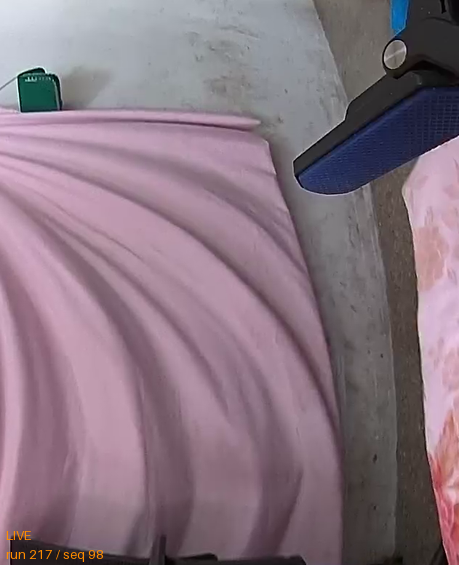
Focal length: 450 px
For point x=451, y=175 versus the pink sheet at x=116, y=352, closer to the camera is point x=451, y=175.
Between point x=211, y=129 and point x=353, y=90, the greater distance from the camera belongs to point x=353, y=90.
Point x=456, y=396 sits 12 inches from the camera.
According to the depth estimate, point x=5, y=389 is 36 inches from the camera.
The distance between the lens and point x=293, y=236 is 49 inches.
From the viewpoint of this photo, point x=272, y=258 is 47 inches away.
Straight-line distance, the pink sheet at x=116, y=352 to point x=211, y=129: 29 inches.
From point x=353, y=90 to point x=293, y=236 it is 32 inches.
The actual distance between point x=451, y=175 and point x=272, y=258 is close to 33 inches.
